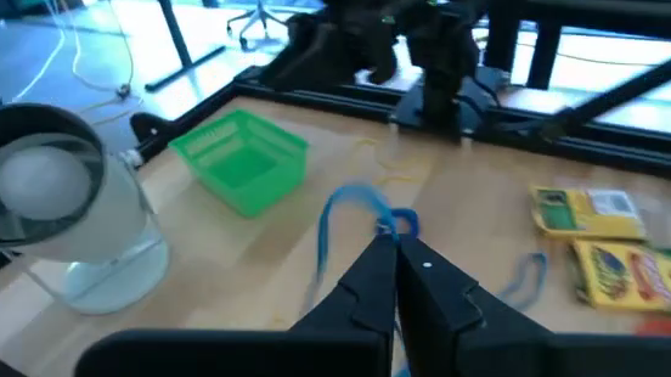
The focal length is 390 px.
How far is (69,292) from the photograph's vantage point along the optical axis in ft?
1.300

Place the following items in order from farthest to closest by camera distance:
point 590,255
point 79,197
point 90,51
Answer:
point 90,51
point 590,255
point 79,197

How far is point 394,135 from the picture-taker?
0.573m

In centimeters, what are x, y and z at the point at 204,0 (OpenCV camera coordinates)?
(-122.5, -176.8, 372.8)

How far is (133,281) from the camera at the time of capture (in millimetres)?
405

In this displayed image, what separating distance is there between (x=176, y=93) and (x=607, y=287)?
276.3 cm

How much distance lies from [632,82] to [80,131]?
1.754ft

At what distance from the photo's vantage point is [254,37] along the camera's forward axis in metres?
3.359

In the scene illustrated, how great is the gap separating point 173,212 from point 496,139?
0.430 meters

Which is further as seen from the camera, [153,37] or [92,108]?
[153,37]

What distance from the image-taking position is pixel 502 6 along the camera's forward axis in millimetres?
760

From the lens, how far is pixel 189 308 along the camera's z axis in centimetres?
38.5

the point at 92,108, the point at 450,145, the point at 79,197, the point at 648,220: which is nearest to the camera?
the point at 79,197

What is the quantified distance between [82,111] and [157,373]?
10.011 feet

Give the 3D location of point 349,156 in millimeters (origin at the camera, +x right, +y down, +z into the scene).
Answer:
(20, -45, 544)

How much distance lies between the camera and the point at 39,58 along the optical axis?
11.107 feet

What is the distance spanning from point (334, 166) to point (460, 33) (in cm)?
22.5

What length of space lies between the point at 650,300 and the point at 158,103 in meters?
2.723

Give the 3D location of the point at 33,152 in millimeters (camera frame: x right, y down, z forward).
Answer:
(-231, -28, 311)

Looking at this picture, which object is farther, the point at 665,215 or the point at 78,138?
the point at 665,215

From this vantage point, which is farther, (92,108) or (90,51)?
(90,51)

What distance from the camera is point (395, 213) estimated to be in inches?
17.74

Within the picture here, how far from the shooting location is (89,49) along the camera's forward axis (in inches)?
136.41
